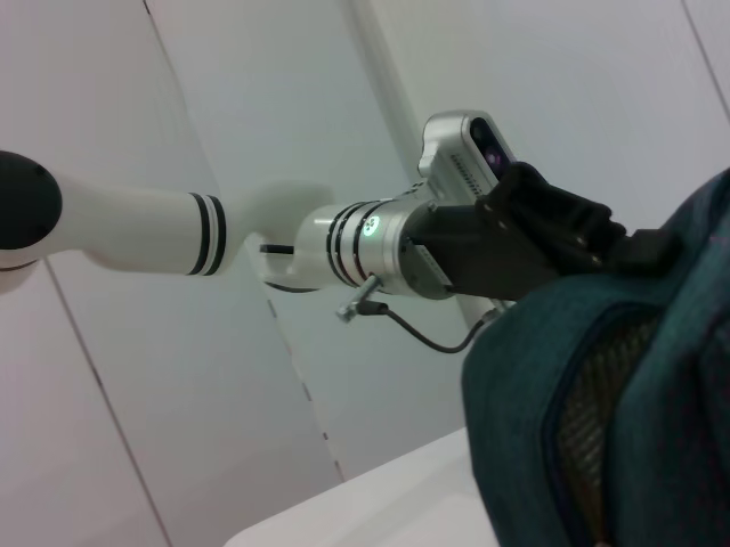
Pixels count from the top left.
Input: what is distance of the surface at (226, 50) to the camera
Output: 52.8 inches.
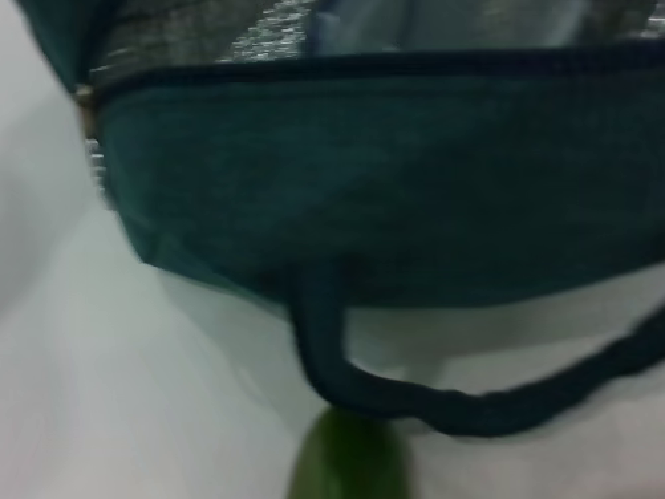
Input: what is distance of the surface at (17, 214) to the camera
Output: 14.9 inches.
